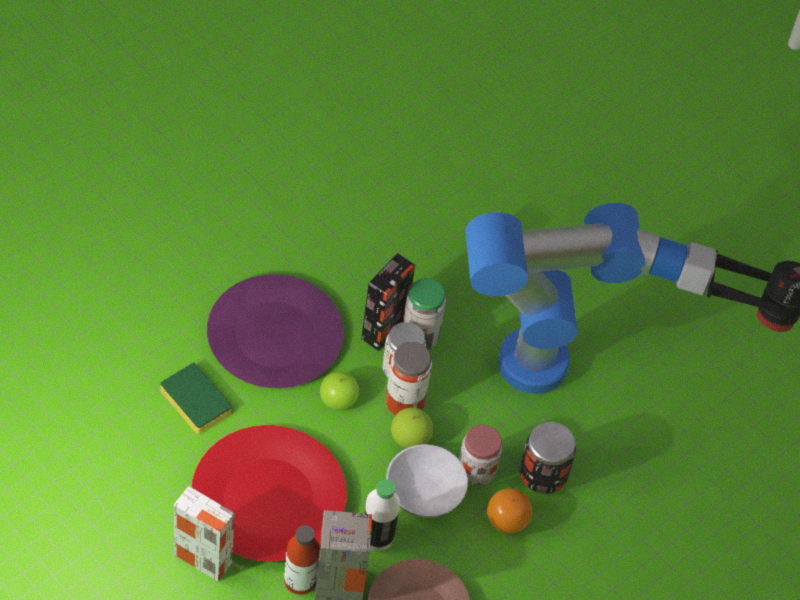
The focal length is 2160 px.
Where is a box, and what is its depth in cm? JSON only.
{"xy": [386, 300], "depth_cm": 374.7}
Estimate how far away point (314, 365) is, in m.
3.835
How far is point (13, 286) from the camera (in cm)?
388.8
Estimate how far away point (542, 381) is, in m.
3.831
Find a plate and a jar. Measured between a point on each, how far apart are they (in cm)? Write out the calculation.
Plate: pixel (275, 331), depth ≈ 387.8 cm
Jar: pixel (426, 308), depth ≈ 377.4 cm
Difference in the image plane ≈ 27.3 cm
Depth difference = 387.8 − 377.4 = 10.4 cm
Distance = √(difference in the image plane² + depth difference²) = √(27.3² + 10.4²) = 29.2 cm
